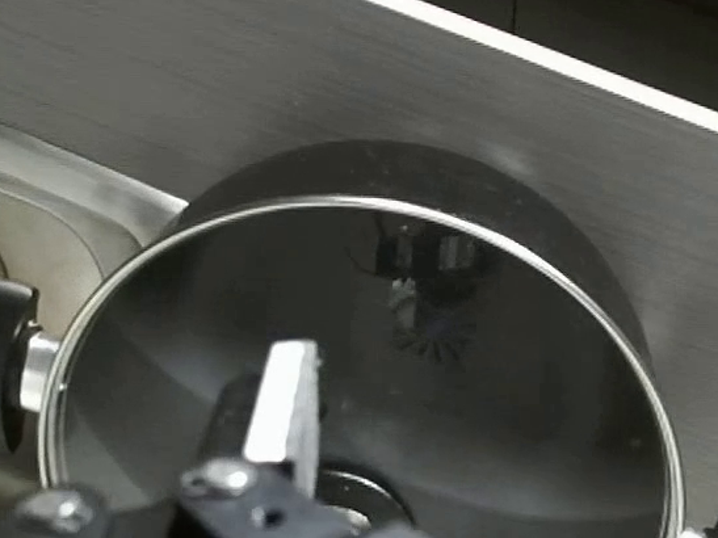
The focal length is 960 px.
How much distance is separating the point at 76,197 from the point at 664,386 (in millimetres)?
292

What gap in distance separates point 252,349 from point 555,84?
19.2 cm

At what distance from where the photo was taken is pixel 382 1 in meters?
0.402

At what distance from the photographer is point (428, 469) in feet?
1.545

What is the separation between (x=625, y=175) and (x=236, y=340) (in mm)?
199

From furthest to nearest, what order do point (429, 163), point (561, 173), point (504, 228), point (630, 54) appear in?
1. point (630, 54)
2. point (561, 173)
3. point (429, 163)
4. point (504, 228)

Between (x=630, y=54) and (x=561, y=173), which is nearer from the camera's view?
(x=561, y=173)

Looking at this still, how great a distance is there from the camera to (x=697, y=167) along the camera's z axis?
40.4 centimetres

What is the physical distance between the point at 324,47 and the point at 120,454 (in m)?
0.201

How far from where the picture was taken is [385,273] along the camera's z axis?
0.450 meters

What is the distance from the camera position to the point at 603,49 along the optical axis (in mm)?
912

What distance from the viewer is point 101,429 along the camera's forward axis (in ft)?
1.393

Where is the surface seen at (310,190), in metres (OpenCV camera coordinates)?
(-0.016, -0.026, 0.327)

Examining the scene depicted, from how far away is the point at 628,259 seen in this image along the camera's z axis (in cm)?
42.7

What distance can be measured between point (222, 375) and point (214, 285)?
0.046m

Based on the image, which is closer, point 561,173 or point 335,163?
point 335,163

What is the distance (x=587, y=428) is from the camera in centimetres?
44.0

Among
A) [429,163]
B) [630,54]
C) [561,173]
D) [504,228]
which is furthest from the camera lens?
[630,54]

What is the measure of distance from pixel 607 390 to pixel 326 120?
0.173 metres

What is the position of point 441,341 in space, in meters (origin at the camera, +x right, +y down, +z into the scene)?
(0.040, 0.035, 0.461)

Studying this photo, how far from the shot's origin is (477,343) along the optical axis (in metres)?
0.457

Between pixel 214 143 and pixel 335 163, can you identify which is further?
pixel 214 143

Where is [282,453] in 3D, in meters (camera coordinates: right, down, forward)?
(-0.010, 0.024, 0.124)
